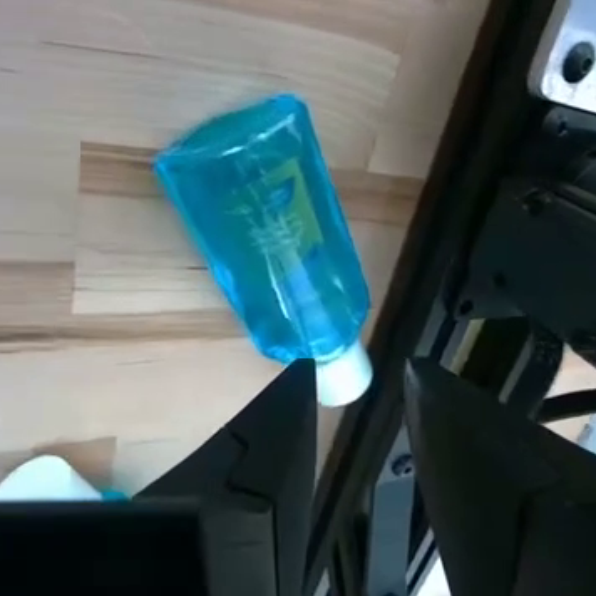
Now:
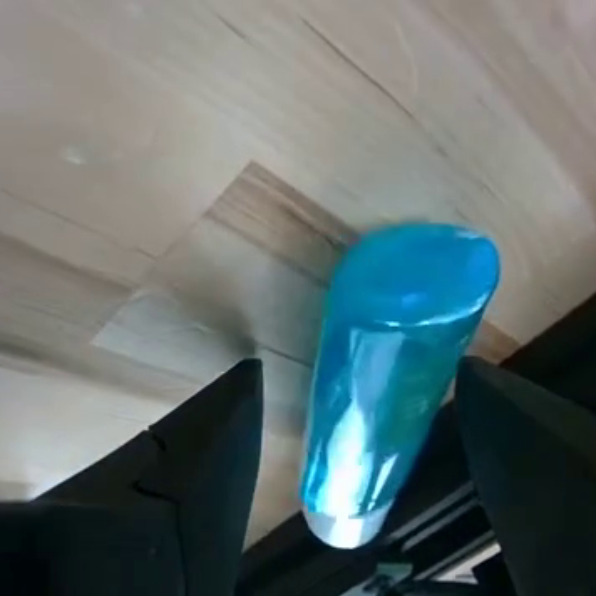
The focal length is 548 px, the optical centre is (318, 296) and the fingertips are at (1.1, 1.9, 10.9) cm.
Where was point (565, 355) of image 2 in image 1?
[454, 166]
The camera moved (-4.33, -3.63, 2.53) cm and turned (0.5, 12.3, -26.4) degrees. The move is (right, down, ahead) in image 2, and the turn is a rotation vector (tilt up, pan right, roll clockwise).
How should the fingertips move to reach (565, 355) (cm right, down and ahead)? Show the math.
Match in image 1: (454, 166)
Lens distortion: small
Without the rotation = (454, 166) rotated by (-0.5, -12.3, 26.4) degrees = (378, 221)
Parallax in x = 378 − 565 = -187 px
Pixels from centre = 378 − 318 = 60 px
Depth = (focal length × move right − pixels from centre × move ahead) ÷ parallax = (548 × (-4.33) − 60 × 2.53) ÷ (-187) = (-2372.84 − 151.8) ÷ (-187) = -2524.64 ÷ (-187) = 13.5 cm
Right of the camera = (x − centre x) × depth ÷ focal length = (565 − 318) × 13.5 ÷ 548 = 6.1 cm
Down from the camera = (y − centre y) × depth ÷ focal length = (355 − 296) × 13.5 ÷ 548 = 1.5 cm
Offset = (right, down, depth) − fingertips = (6.1, 1.5, 13.5) − (1.1, 1.9, 10.9) = (5.0, -0.4, 2.6) cm
Is that point where the fingertips would close? no
